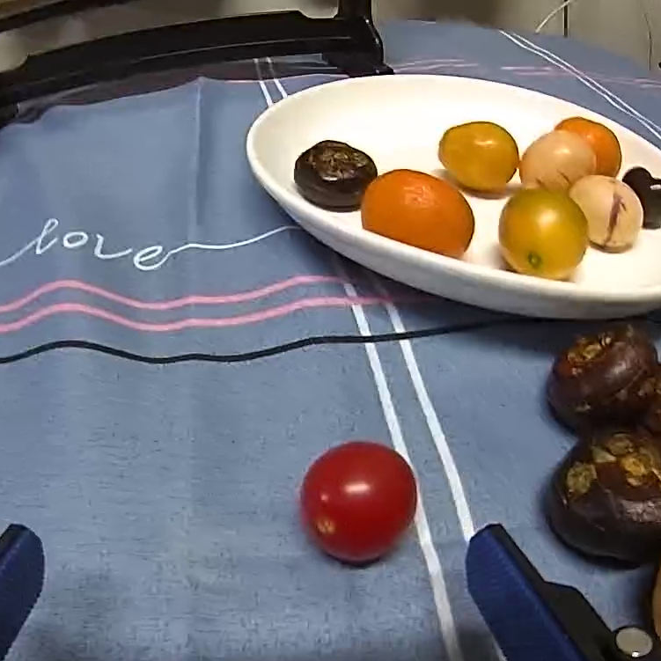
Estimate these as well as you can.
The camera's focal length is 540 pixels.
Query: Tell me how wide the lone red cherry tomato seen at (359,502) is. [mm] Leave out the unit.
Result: 30
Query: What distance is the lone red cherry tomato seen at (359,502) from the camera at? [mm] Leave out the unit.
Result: 124
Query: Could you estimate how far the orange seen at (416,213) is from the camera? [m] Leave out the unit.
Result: 0.183
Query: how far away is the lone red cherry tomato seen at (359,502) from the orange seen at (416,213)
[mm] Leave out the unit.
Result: 112
